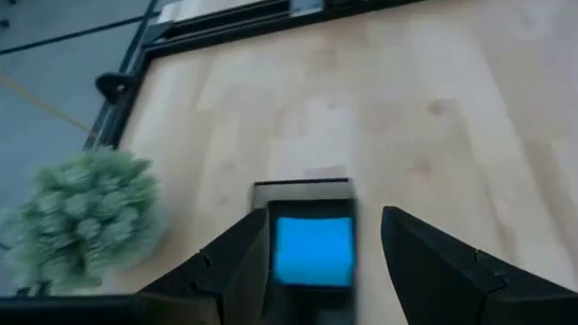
1. Which is farther from the spot the photo was taken from, point (261, 291) or point (100, 20)? Return JSON.
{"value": "point (100, 20)"}
2. Which one is deeper in the image, point (337, 28) or point (12, 165)? Return JSON.
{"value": "point (12, 165)"}
3. What's the range from the camera to point (56, 31) in cm? Return JSON.
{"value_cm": 290.6}
4. Please give distance of point (100, 173) from point (12, 165). Use cm. Return JSON.
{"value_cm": 226.8}
